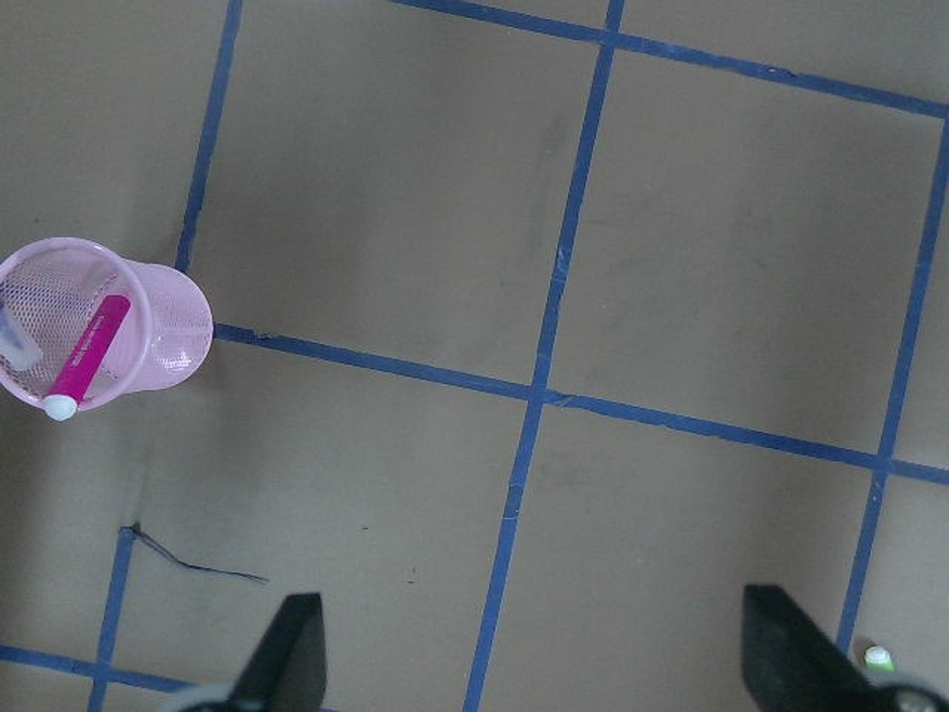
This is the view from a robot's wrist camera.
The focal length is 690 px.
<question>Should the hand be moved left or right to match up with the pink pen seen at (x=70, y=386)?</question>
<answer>left</answer>
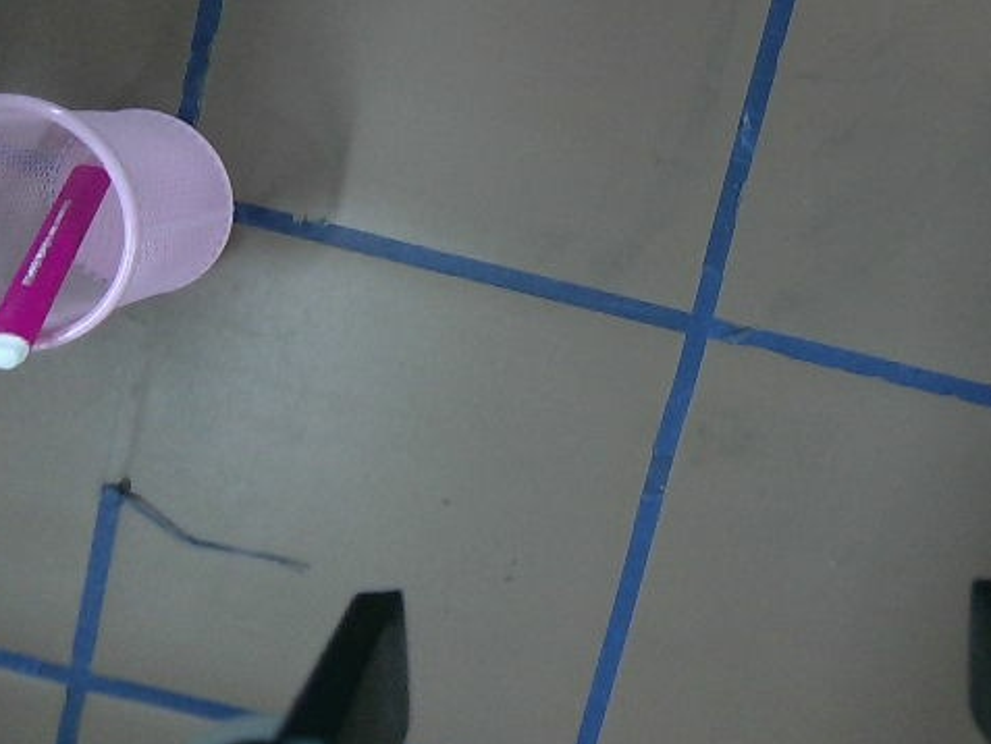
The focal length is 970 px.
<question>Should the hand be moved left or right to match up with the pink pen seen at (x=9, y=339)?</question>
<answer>left</answer>
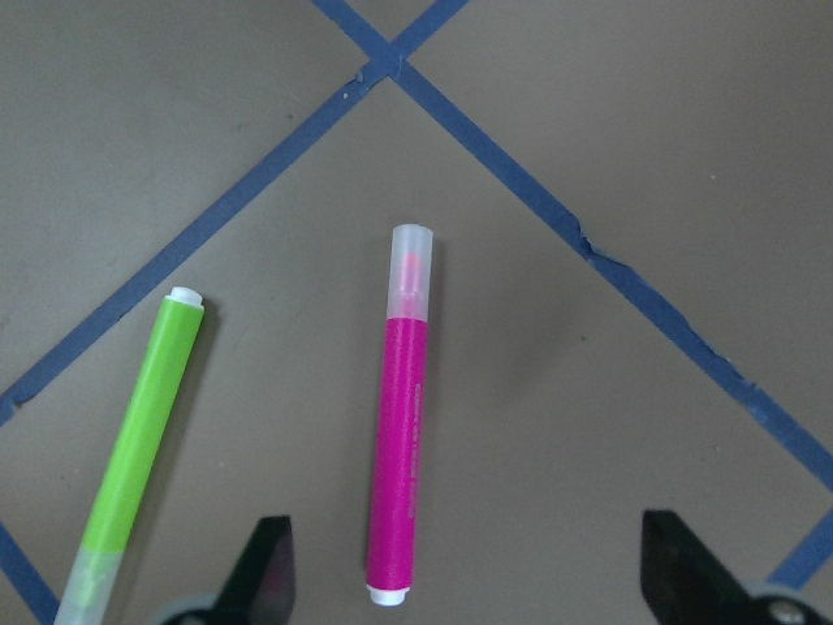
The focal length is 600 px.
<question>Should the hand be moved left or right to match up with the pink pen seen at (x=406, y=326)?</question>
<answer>left</answer>
